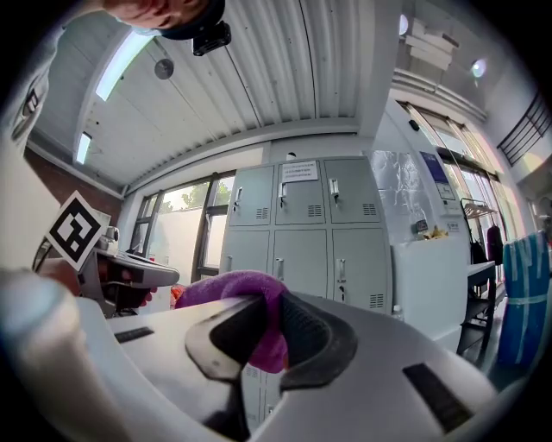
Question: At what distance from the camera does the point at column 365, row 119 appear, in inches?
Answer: 41.3 inches.

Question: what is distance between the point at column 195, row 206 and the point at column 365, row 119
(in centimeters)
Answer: 260.7 centimeters.

